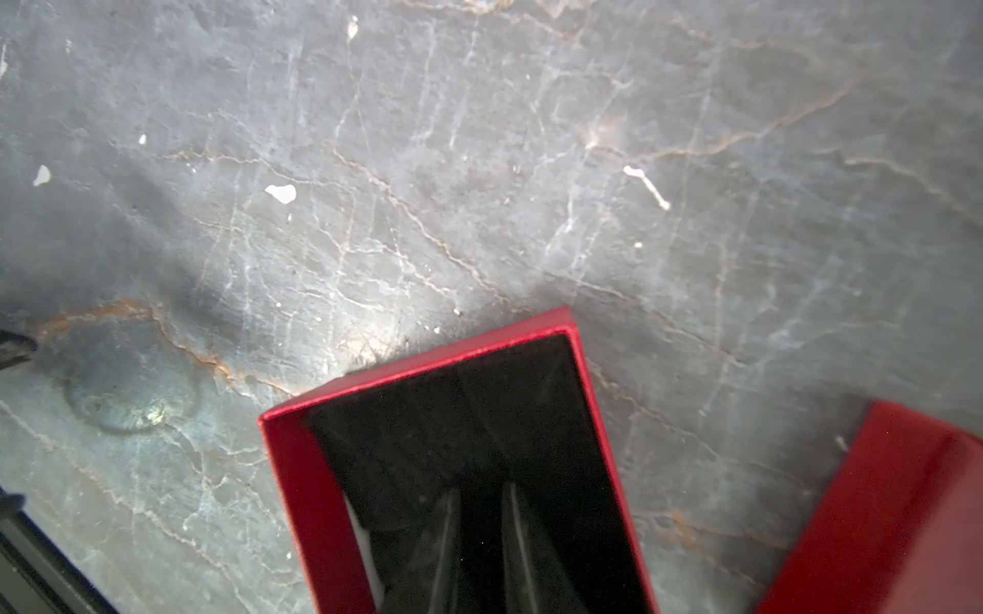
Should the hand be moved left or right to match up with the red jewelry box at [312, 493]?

left

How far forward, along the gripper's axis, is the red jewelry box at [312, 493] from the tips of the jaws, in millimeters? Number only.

7

